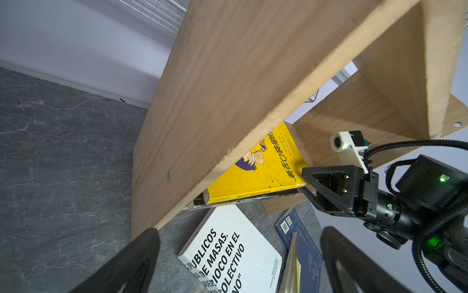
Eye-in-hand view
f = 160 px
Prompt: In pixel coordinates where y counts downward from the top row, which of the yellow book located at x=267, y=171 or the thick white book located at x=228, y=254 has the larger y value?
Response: The thick white book.

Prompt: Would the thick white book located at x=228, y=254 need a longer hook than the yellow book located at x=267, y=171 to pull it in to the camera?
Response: Yes.

